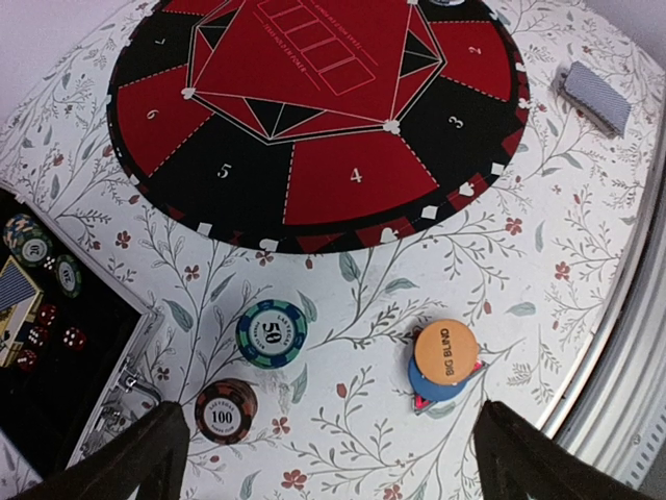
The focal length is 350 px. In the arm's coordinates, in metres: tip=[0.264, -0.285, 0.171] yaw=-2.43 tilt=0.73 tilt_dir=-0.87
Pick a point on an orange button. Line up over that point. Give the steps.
Orange button: at (447, 348)
Where the gripper would land: (329, 376)
Offset right in the picture: about 0.087 m
Offset up in the picture: about 0.019 m
Picture right, in the arm's axes = (cos(yaw), sin(yaw)) = (cos(-2.43), sin(-2.43)) = (-0.757, -0.653)
Picture up, in the arm's axes = (-sin(yaw), cos(yaw)) = (0.653, -0.757)
Move = offset right * picture right + offset up * picture up = 0.087 * (-0.757, -0.653) + 0.019 * (0.653, -0.757) = (-0.053, -0.071) m
Target = tip + move = (0.264, -0.285) + (-0.053, -0.071) = (0.211, -0.356) m
Distance to move = sqrt((-0.053)^2 + (-0.071)^2) = 0.089 m
Lined up to begin with (within 0.02 m)? 0.089 >= 0.02, so no
